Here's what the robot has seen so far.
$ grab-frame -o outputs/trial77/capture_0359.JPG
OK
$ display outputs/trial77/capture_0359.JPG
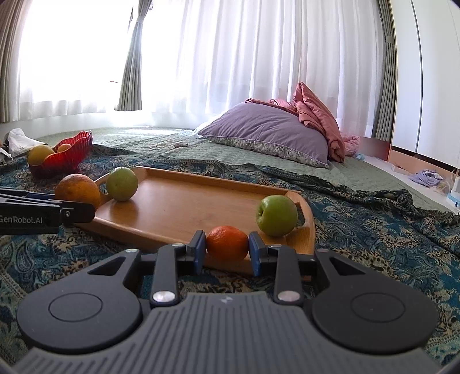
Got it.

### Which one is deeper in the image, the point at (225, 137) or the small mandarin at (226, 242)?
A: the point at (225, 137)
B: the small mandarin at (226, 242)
A

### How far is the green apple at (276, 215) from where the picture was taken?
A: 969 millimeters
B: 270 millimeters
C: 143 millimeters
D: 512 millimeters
B

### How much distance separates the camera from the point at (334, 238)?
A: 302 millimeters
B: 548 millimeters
A

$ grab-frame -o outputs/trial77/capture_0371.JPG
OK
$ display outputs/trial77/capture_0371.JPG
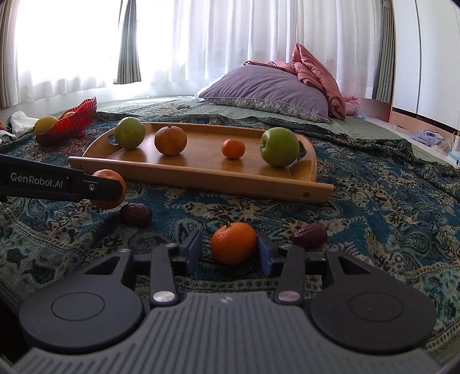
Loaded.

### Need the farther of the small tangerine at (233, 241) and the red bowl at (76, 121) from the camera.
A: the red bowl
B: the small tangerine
A

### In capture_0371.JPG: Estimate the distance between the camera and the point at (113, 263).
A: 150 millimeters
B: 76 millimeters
B

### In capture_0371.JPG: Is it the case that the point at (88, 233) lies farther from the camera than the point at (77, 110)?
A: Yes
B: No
B

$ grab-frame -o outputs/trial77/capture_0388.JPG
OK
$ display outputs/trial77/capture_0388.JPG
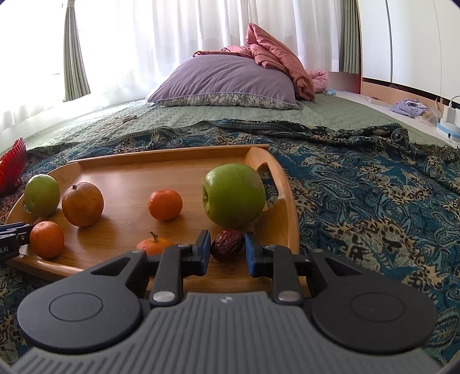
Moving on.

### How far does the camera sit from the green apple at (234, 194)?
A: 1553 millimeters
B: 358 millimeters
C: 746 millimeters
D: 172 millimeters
D

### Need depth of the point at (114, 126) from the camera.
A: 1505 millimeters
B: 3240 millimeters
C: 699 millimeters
C

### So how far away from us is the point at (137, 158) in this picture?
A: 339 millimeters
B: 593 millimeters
A

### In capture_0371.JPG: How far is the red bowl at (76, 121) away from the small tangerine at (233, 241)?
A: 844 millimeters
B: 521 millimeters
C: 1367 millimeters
B

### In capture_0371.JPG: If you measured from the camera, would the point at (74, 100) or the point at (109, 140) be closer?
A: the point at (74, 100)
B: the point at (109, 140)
B

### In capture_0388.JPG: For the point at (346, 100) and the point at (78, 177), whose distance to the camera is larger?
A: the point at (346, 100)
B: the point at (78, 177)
A

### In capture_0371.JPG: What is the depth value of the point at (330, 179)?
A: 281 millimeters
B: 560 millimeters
A

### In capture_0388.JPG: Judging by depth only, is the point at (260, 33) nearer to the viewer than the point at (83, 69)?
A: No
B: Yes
B

